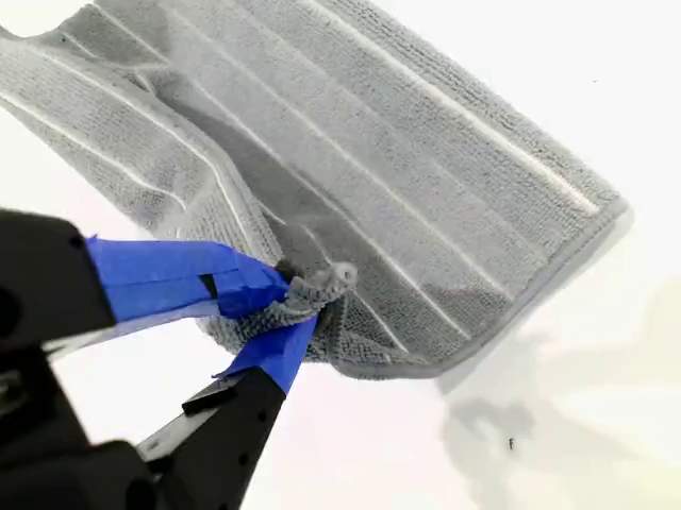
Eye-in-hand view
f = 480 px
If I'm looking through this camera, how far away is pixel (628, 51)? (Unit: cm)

16.2 cm

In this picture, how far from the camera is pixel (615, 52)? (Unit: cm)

16.3 cm

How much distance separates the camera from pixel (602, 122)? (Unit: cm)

16.5 cm

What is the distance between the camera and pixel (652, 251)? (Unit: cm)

16.3 cm

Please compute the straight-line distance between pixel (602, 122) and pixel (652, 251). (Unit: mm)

47 mm

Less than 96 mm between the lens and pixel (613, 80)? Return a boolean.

False

